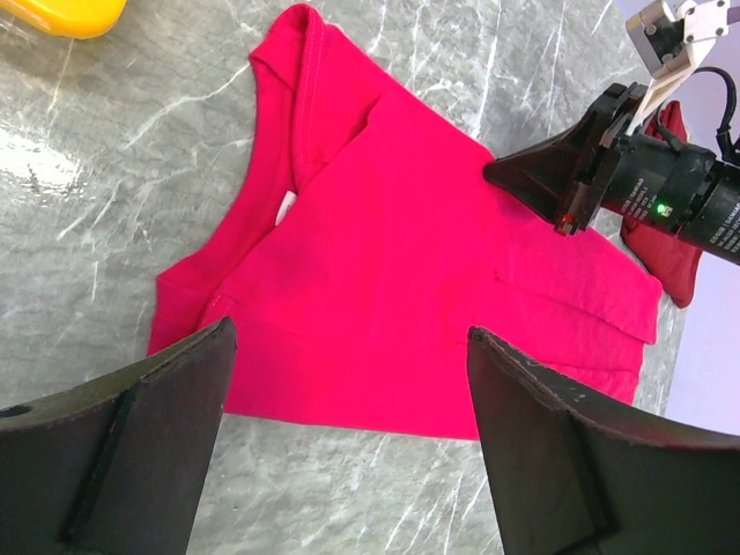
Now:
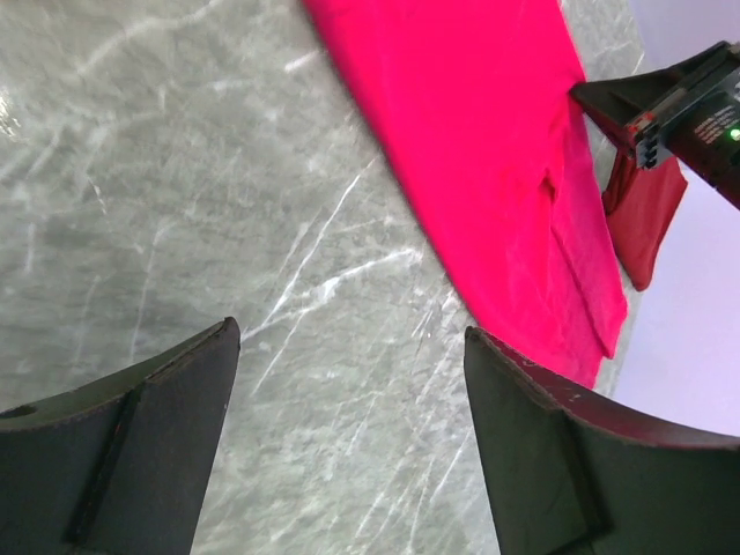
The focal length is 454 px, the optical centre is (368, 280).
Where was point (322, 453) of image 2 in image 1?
[347, 463]
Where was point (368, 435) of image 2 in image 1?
[392, 448]
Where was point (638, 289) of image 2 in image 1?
[680, 306]
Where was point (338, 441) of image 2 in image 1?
[362, 452]
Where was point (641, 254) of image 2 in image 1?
[675, 270]
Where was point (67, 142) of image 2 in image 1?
[122, 197]
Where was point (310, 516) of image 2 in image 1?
[339, 524]
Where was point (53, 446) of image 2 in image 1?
on the gripper
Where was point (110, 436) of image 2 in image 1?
on the gripper
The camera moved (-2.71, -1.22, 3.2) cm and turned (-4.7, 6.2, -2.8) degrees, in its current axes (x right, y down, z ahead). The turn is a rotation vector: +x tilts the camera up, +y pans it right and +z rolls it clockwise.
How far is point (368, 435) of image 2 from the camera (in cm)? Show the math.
Same point in image 1: (392, 448)
Lens distortion: small
With the camera's turn undone = (392, 448) rotated by (4.7, -6.2, 2.8) degrees = (336, 407)
Shift in x = 336 − 368 = -32 px
Pixels from centre = 336 − 368 = -32 px
Depth = (focal length × move right − pixels from centre × move ahead) / shift = (454 × (-2.71) − (-32) × 3.2) / (-32) = (-1230.34 − (-102.4)) / (-32) = -1127.94 / (-32) = 35.2 cm
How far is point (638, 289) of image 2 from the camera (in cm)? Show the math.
Same point in image 1: (680, 306)
Lens distortion: small
With the camera's turn undone = (680, 306) rotated by (4.7, -6.2, 2.8) degrees = (611, 281)
Shift in x = 611 − 638 = -27 px
Pixels from centre = 611 − 368 = 243 px
Depth = (focal length × move right − pixels from centre × move ahead) / shift = (454 × (-2.71) − 243 × 3.2) / (-27) = (-1230.34 − 777.6) / (-27) = -2007.94 / (-27) = 74.4 cm
